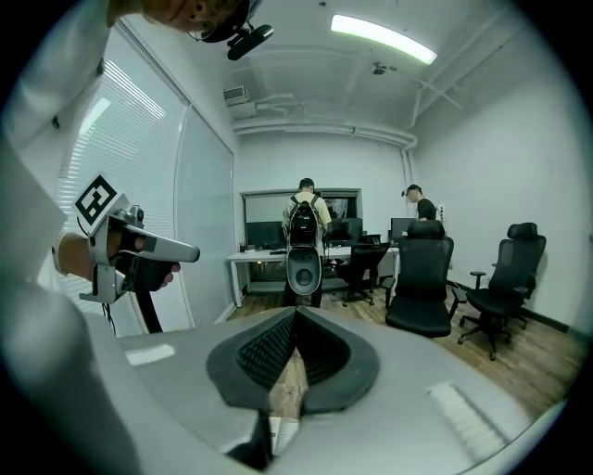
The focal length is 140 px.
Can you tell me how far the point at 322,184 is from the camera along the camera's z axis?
2.45 meters

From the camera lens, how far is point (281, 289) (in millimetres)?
2526

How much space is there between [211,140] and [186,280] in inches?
65.04

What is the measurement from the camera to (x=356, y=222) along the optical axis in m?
2.20

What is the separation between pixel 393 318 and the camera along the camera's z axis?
2.747 feet

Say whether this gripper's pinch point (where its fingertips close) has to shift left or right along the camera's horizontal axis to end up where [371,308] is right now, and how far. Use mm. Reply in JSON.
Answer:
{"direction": "right", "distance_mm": 1043}

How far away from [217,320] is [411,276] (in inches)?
86.05

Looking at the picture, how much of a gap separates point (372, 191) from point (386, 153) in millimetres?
1010

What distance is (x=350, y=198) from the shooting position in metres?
2.70

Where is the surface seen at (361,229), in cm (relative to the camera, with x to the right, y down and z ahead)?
(111.5, -12.4, 221.2)

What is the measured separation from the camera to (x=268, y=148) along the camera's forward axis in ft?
7.75

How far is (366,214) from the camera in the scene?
246.9 centimetres

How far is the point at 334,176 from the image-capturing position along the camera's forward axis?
2442mm

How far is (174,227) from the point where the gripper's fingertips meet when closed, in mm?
1308

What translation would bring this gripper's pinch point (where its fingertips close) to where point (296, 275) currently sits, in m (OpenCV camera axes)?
(0.016, 0.328, 1.267)

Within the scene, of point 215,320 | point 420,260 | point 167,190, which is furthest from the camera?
point 215,320

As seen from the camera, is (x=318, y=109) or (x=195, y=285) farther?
(x=318, y=109)

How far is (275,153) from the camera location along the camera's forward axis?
7.793 ft

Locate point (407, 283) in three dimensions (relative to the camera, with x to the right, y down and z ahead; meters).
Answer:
(1.051, 0.435, 1.075)

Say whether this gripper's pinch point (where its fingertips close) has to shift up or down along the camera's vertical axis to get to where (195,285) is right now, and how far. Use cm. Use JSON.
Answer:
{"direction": "down", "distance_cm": 42.1}

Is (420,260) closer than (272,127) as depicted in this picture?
Yes

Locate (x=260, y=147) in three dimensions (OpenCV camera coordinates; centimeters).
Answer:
(-64.9, -168.6, 235.6)

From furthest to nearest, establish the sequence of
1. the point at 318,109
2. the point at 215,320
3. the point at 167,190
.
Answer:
the point at 318,109 > the point at 215,320 > the point at 167,190

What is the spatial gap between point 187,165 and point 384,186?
3.19 meters

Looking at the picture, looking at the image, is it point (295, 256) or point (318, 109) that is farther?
point (318, 109)

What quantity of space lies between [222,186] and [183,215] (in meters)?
0.92

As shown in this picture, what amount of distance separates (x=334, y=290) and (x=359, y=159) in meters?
2.56
